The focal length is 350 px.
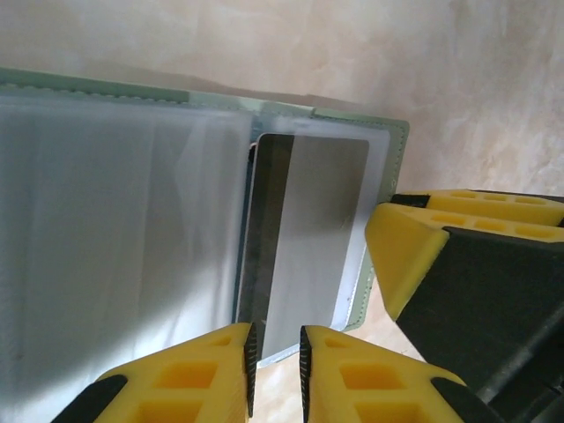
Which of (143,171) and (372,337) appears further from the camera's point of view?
(372,337)

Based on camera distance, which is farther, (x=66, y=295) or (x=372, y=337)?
(x=372, y=337)

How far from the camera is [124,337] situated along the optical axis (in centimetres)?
9.4

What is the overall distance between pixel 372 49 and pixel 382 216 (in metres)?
0.06

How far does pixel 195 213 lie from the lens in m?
0.10

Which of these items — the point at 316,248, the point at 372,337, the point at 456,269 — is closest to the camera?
the point at 456,269

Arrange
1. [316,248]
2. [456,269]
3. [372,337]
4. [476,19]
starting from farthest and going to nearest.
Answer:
[372,337] → [476,19] → [316,248] → [456,269]

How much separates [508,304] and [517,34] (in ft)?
0.60

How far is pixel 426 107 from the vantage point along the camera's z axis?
166mm

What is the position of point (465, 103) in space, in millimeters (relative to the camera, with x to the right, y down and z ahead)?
(104, -61, 188)

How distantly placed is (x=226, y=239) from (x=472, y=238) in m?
0.07

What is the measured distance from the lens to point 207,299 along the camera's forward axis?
108 mm

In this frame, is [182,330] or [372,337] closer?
[182,330]

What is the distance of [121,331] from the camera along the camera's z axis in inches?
3.65

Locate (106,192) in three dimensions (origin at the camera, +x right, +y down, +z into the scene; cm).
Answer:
(-3.9, -0.5, 8.0)

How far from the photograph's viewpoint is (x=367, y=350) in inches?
2.91

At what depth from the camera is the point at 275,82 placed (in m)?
0.11

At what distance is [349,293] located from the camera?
0.531 feet

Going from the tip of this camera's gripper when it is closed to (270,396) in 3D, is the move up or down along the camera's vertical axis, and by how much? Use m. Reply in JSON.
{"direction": "down", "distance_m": 0.051}

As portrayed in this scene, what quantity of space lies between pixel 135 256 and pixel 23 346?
0.102 feet

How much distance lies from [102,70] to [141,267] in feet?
0.16

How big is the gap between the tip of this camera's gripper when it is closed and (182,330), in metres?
0.03

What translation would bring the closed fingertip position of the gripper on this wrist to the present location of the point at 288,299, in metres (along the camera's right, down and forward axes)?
(0.004, -0.001, 0.041)

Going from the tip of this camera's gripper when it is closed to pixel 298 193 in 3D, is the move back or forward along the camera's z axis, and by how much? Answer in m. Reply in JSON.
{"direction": "forward", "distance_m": 0.026}

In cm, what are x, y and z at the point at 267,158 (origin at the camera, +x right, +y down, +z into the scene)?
(-0.3, -1.7, 10.6)

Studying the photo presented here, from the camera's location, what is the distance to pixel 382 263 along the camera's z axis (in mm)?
125

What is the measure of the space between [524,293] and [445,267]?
2.0 centimetres
